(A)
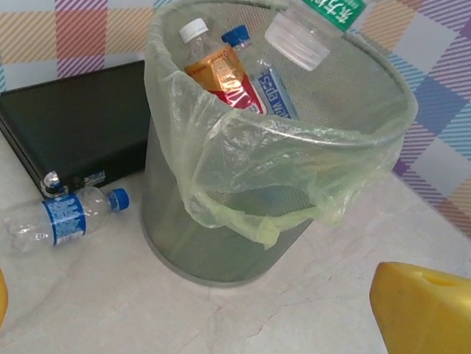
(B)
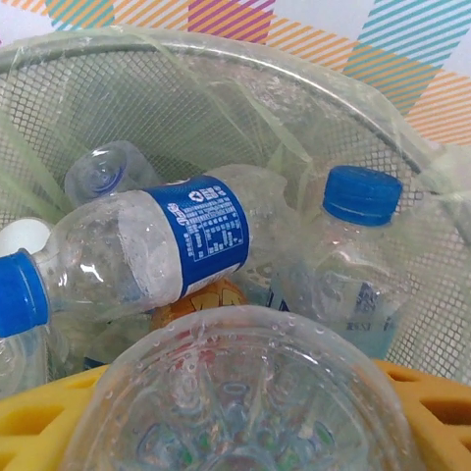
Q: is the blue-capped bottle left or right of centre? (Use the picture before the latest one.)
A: left
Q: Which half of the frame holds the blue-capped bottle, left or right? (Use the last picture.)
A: right
